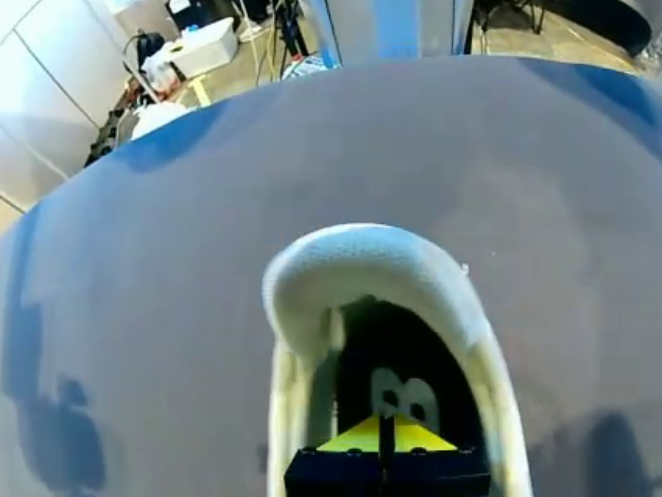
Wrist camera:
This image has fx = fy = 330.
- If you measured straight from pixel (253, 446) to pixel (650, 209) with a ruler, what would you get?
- 12.4 inches.
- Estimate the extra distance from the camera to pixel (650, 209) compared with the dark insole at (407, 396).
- 2.2 inches.
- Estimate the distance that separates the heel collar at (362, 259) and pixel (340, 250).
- 0.2 inches.
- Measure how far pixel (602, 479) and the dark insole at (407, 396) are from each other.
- 5.7 inches.
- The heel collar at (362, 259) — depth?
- 2.5 inches.
